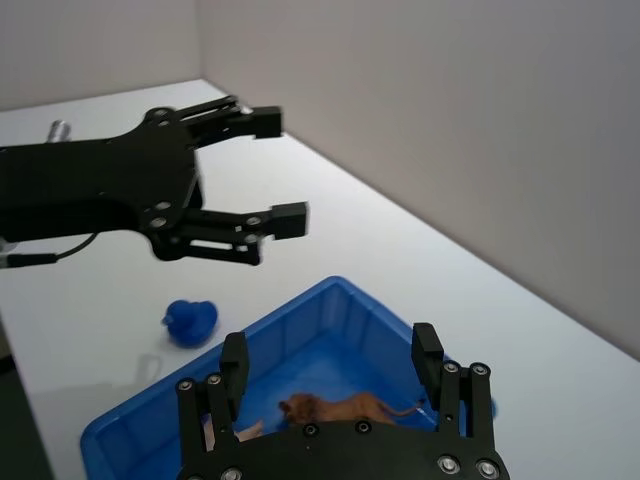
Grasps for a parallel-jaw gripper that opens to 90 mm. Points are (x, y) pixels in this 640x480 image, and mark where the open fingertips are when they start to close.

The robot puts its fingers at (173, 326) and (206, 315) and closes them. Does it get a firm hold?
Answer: No

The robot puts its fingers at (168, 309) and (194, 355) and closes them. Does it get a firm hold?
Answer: Yes

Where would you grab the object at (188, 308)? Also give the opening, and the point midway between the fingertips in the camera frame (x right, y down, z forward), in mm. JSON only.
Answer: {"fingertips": [[157, 336], [225, 313]], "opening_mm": 68, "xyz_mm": [-126, 84, 393]}

